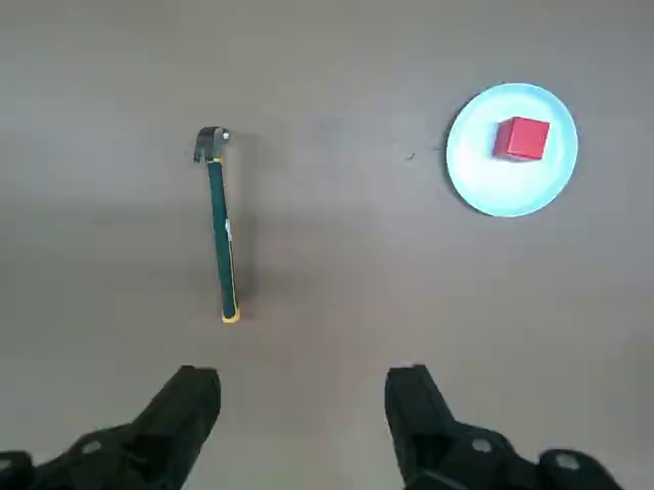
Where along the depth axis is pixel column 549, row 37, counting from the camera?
Roughly 54.2cm from the viewpoint.
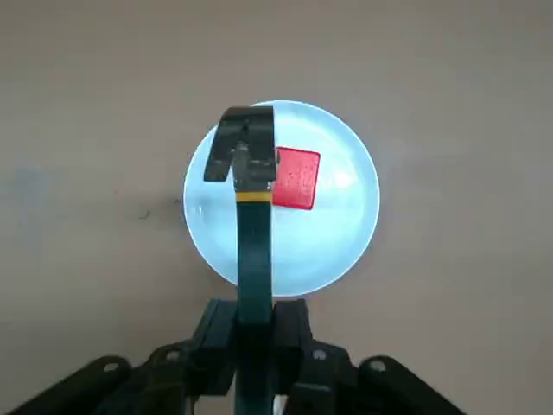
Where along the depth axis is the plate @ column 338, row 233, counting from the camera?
Roughly 32.9cm from the viewpoint.
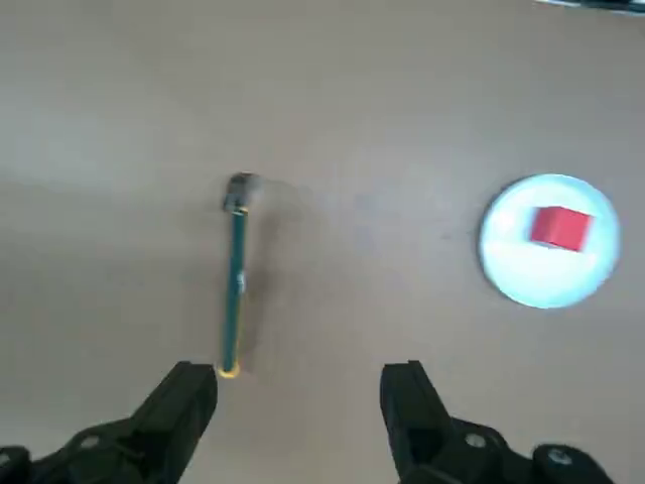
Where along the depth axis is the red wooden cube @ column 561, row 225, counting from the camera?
Roughly 50.0cm from the viewpoint.
